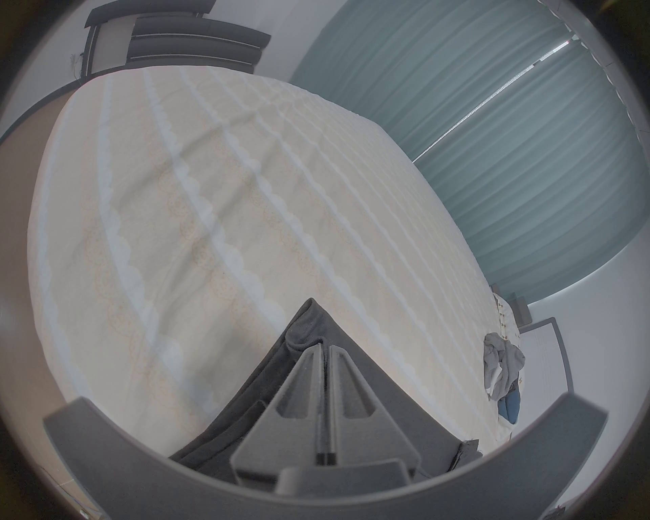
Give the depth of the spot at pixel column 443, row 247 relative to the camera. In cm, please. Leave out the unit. 49.6
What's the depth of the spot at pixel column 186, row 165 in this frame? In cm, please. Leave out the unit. 13.3
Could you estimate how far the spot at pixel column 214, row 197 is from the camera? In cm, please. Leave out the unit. 14.0
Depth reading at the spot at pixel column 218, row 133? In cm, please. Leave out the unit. 17.0
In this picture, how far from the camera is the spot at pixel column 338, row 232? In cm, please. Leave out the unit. 22.0
